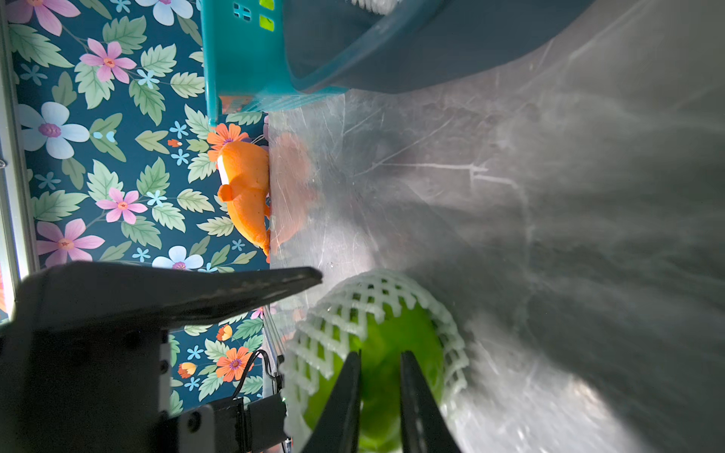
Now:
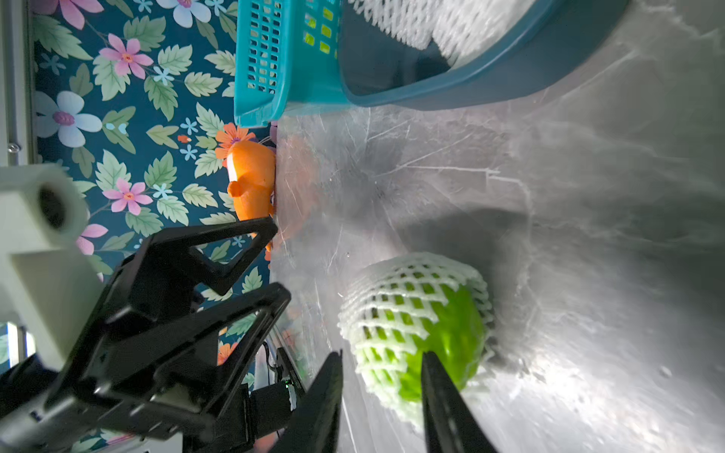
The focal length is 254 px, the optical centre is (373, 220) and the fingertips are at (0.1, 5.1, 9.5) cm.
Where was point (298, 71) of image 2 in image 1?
[230, 55]
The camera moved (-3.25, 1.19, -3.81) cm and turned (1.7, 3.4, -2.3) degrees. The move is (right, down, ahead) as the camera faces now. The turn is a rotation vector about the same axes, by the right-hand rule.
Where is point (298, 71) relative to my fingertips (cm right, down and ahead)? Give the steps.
Match in image 1: (230, 55)
Lens distortion: small
Corrected for the turn = (230, 55) rotated by (-1.7, -3.4, 2.3) degrees = (219, 54)
Parallax in x = 219 - 298 = -79 px
Pixels from centre = 219 - 373 = -154 px
Depth = (focal length · move right - pixels from centre · move ahead) / parallax = (254 · (-3.25) - (-154) · (-3.81)) / (-79) = (-825.5 - 586.74) / (-79) = -1412.24 / (-79) = 17.9 cm
Right of the camera ≈ -5.4 cm
Down from the camera ≈ -9.9 cm
Offset = (right, down, depth) - fingertips = (-5.4, -9.9, 17.9) - (0.1, 5.1, 9.5) = (-5.5, -15.0, 8.4) cm
Between the fingers? no
